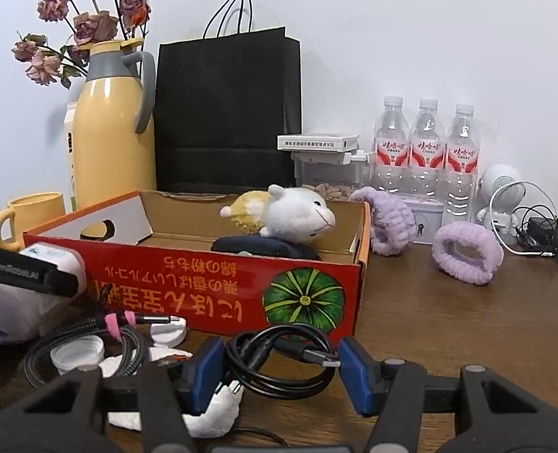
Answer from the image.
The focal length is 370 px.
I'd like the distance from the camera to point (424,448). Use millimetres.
161 millimetres
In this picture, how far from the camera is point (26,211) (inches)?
17.8 inches
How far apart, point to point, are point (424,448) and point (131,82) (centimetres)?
58.4 centimetres
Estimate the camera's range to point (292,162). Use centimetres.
59.6 centimetres
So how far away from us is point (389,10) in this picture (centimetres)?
57.6 centimetres
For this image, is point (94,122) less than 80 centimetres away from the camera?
Yes
